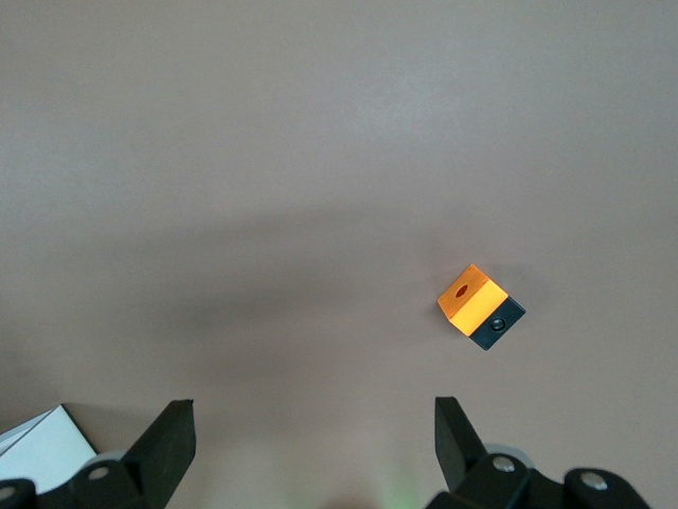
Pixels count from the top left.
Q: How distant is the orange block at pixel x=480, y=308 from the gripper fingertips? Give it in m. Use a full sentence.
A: The separation between the fingertips and the orange block at pixel x=480, y=308 measures 0.384 meters.
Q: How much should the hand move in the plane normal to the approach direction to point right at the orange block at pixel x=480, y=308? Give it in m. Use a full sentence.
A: Aligning the claw with the orange block at pixel x=480, y=308 in the tool frame takes 0.184 meters to the right and 0.043 meters down.
